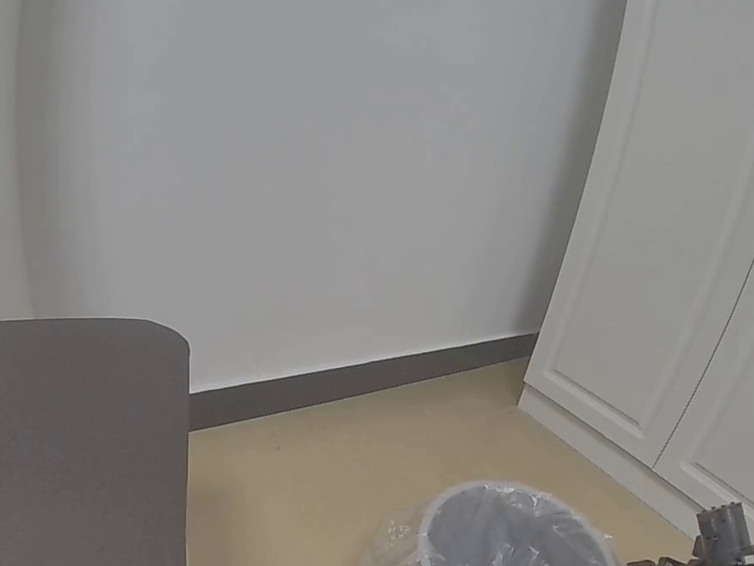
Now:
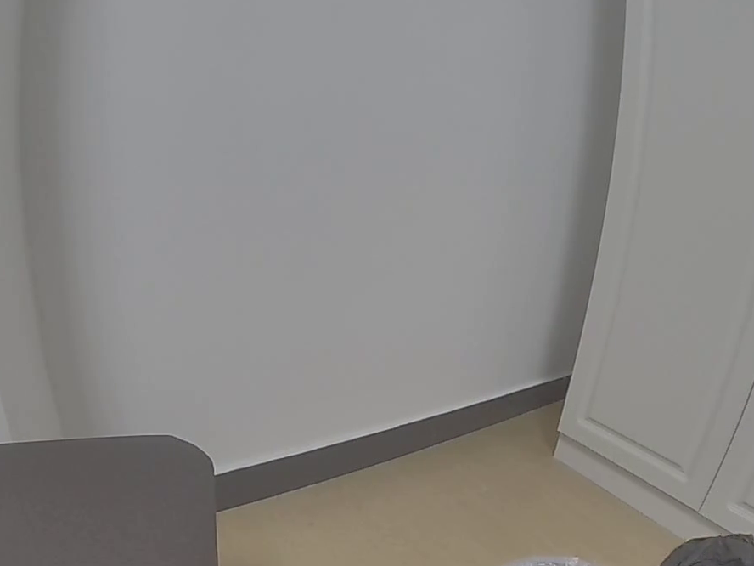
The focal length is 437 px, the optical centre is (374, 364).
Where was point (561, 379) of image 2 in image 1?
[530, 335]
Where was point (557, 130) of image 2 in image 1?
[551, 89]
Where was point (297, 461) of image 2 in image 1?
[268, 388]
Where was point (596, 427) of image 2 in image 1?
[561, 380]
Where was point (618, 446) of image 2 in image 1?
[581, 400]
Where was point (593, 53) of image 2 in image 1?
[596, 19]
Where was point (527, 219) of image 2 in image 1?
[513, 173]
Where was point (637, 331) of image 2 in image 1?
[609, 289]
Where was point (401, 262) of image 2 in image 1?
[384, 199]
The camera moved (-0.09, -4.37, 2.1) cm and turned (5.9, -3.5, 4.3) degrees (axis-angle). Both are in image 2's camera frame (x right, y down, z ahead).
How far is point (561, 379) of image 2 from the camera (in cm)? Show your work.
Match in image 1: (530, 335)
Lens distortion: too large to triangulate
Depth by eye ≈ 140.0 cm
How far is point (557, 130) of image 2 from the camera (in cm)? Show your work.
Match in image 1: (551, 89)
Lens distortion: too large to triangulate
Depth by eye ≈ 99.2 cm
